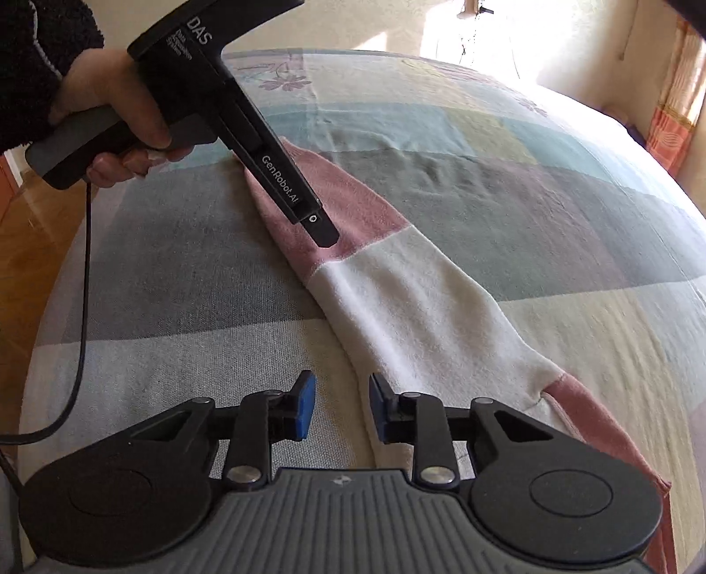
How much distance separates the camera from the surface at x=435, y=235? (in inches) 11.8 inches.
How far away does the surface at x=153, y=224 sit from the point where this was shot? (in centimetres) 29.0 centimetres.
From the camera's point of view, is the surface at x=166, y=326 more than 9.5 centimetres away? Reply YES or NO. YES.
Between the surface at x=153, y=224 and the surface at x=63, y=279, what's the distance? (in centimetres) 11.7 centimetres.
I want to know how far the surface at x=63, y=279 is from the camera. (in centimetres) 24.6 centimetres.
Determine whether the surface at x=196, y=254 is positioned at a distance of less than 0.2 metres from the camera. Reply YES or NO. NO.
